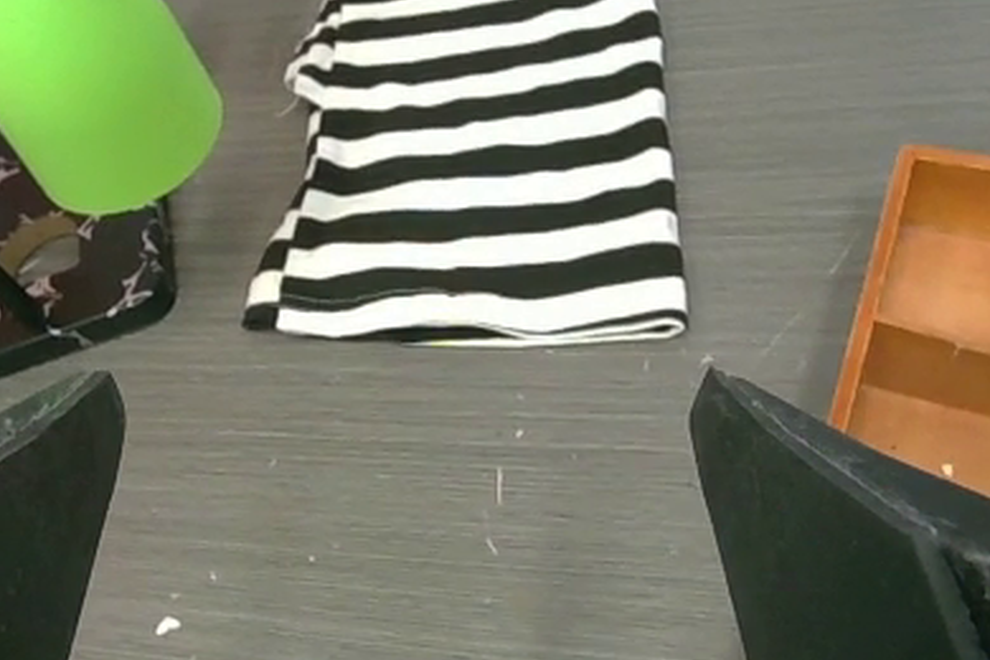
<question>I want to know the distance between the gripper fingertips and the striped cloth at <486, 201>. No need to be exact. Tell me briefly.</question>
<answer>Roughly 0.36 metres.</answer>
